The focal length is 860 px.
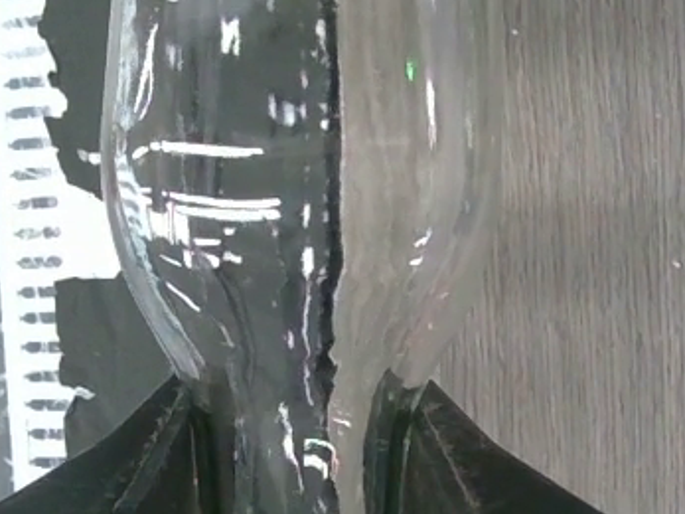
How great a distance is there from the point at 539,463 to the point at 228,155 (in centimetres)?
21.5

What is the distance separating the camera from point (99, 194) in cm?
30.8

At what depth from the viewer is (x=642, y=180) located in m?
0.283

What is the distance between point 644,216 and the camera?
0.928 ft

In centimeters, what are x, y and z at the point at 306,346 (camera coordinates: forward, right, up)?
(10.7, -0.5, -1.1)

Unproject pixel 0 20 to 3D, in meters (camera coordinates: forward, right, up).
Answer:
(0.313, -0.126, 0.087)

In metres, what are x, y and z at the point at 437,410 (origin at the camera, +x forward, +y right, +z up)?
(0.121, 0.013, -0.022)

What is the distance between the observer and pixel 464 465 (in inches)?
3.92

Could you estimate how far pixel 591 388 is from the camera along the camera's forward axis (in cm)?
28.7

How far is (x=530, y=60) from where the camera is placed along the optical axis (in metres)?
0.287

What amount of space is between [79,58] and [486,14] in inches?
5.69

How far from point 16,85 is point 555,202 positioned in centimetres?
19.8

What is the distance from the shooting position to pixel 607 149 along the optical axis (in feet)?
0.933

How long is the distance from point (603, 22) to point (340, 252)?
209 mm

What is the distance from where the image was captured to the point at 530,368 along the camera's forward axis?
290 millimetres

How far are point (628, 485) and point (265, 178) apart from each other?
224mm

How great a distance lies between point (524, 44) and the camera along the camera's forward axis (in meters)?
0.288

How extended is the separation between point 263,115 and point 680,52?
211mm
